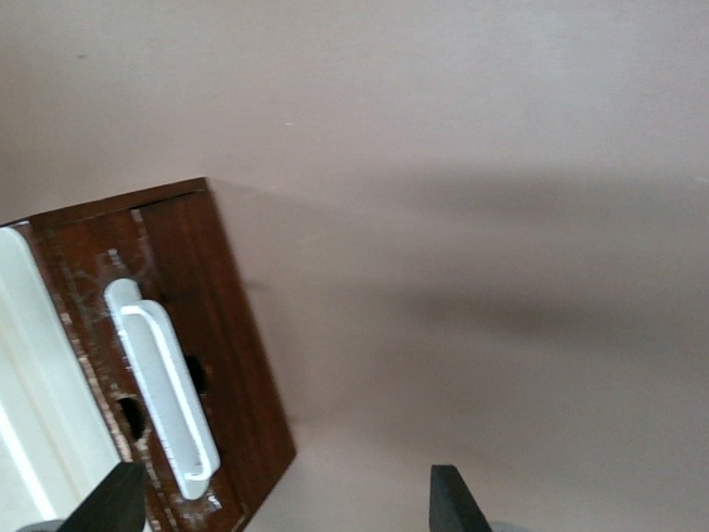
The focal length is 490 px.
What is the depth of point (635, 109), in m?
0.345
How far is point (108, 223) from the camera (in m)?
0.397
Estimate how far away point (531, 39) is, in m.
0.355
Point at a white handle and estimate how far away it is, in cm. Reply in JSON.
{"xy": [142, 321], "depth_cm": 39.7}
